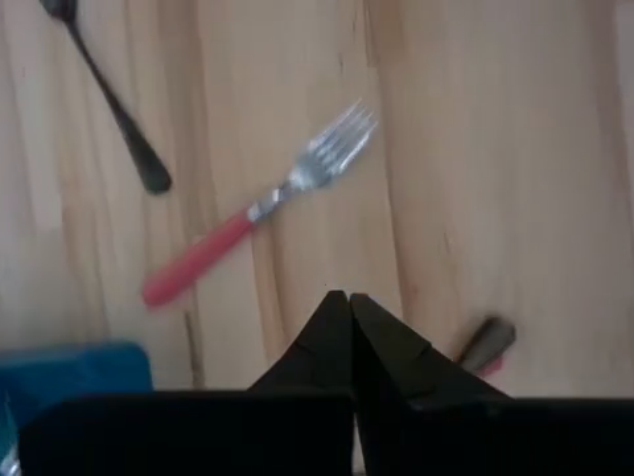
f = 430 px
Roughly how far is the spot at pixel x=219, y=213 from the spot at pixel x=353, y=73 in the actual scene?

125 millimeters

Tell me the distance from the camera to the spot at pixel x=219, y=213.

287 millimeters

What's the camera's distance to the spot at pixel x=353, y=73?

271 millimeters

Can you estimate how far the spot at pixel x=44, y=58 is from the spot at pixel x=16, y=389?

241 millimeters

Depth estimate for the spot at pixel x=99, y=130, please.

298 millimeters

